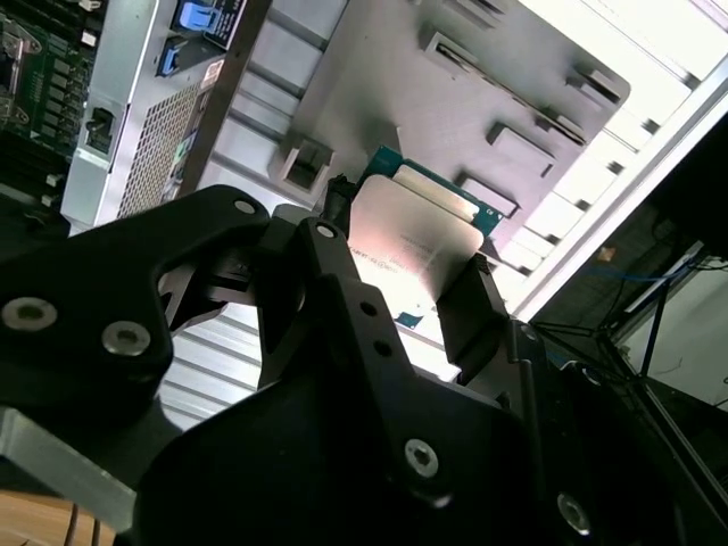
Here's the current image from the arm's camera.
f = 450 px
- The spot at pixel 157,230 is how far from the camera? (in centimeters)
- ~9.0 cm
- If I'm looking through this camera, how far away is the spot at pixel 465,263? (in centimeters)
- ~15.4 cm
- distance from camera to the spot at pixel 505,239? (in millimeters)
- ~406 mm
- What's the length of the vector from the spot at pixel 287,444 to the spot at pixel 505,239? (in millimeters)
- ~371 mm
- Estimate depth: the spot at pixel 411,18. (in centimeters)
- ~31.3 cm
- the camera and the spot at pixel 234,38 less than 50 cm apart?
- yes
